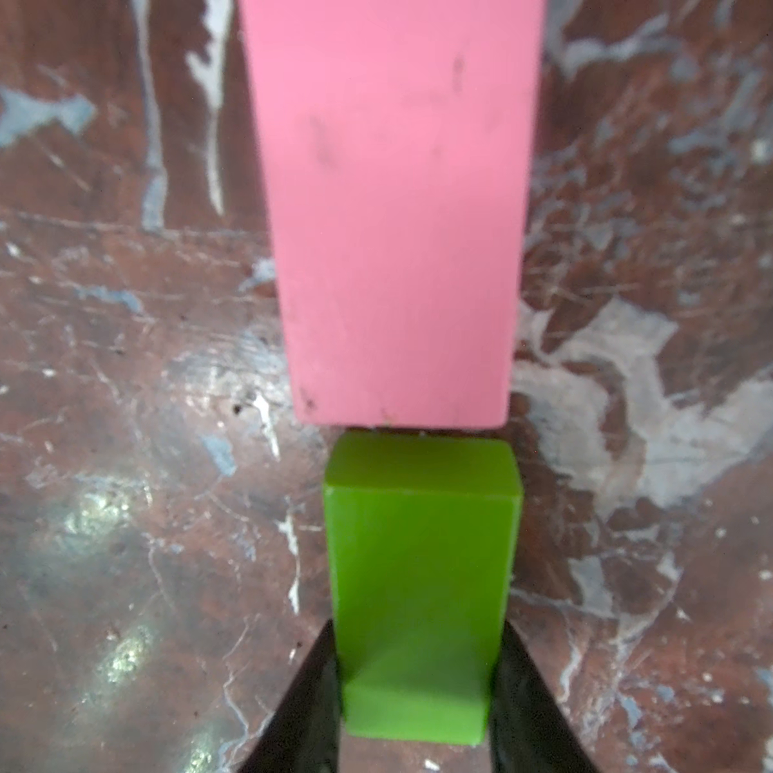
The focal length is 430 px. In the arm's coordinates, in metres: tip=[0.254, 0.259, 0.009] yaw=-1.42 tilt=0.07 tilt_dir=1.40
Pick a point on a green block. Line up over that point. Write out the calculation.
Green block: pixel (422, 567)
Going straight down, the gripper lands at: (417, 635)
Gap right in the image ≈ 0.002 m
Gap up in the image ≈ 0.032 m
Image right, in the arm's axes = (cos(yaw), sin(yaw)) = (cos(-1.42), sin(-1.42)) = (0.150, -0.989)
Image up, in the arm's axes = (-sin(yaw), cos(yaw)) = (0.989, 0.150)
Move = gap right · image right + gap up · image up = 0.002 · (0.150, -0.989) + 0.032 · (0.989, 0.150) = (0.032, 0.003) m
Target = tip + move = (0.254, 0.259) + (0.032, 0.003) = (0.286, 0.262) m
Distance to move = √(0.032² + 0.003²) = 0.032 m
Lined up already (within 0.02 m)? 0.032 ≥ 0.02, so no
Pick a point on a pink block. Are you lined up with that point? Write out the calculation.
Pink block: pixel (391, 200)
Going straight down, the gripper lands at: (417, 635)
Gap right in the image ≈ -0.002 m
Gap up in the image ≈ 0.083 m
Image right, in the arm's axes = (cos(yaw), sin(yaw)) = (cos(-1.42), sin(-1.42)) = (0.150, -0.989)
Image up, in the arm's axes = (-sin(yaw), cos(yaw)) = (0.989, 0.150)
Move = gap right · image right + gap up · image up = -0.002 · (0.150, -0.989) + 0.083 · (0.989, 0.150) = (0.082, 0.014) m
Target = tip + move = (0.254, 0.259) + (0.082, 0.014) = (0.336, 0.273) m
Distance to move = √(0.082² + 0.014²) = 0.083 m
Lined up (within 0.02 m)? 0.083 ≥ 0.02, so no
